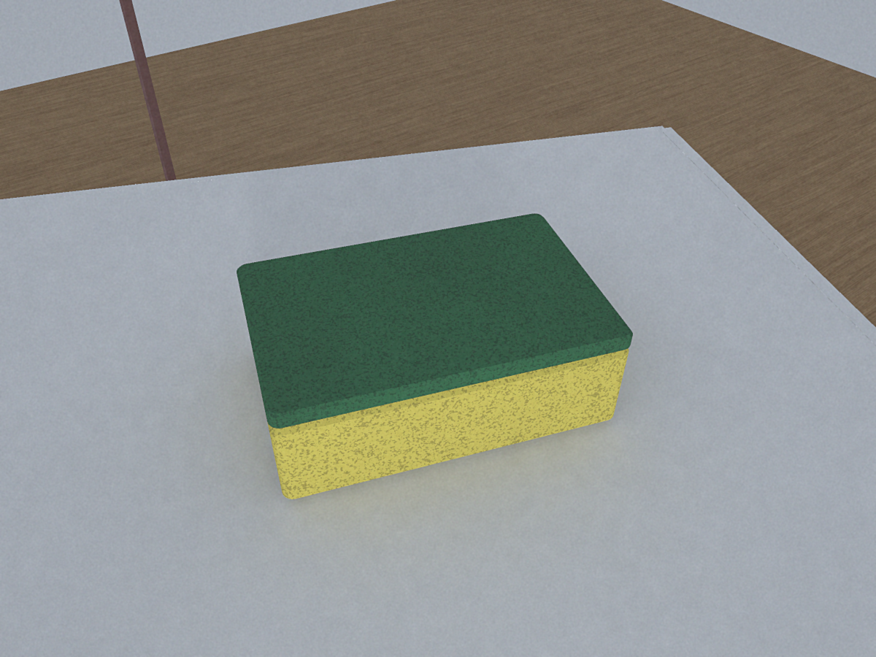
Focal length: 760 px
Could you estimate how far the sponge located at (x=427, y=350) is from the camera?
23 cm
Taking depth into account, what's the distance between the point at (x=770, y=155) and the sponge located at (x=427, y=350)?
387 cm
Find the distance between the point at (x=604, y=311) and the camera.
24 cm
Quick one: the point at (x=770, y=155) nearer the lens than the point at (x=503, y=163)?
no
What distance is the point at (x=658, y=525) from the camera at?
23 cm
